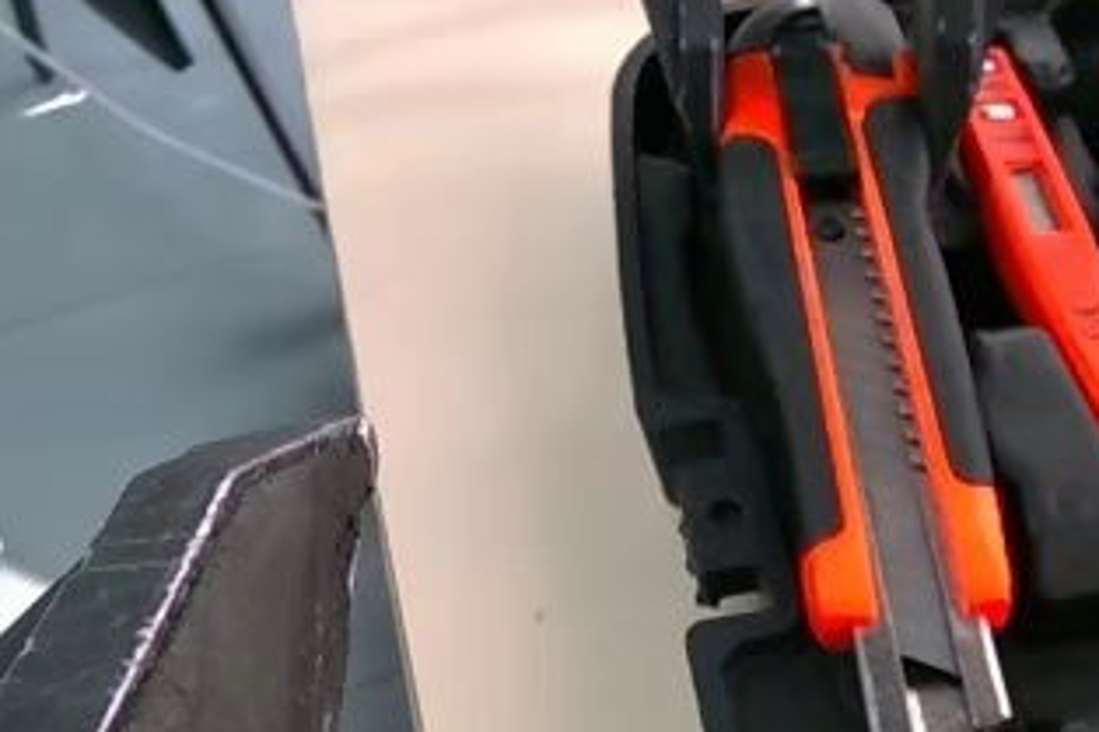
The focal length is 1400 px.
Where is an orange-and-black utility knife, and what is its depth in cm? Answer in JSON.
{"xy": [820, 148], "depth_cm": 24.0}
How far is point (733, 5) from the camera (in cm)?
27.8
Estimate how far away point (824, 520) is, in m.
0.199
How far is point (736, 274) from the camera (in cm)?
22.8
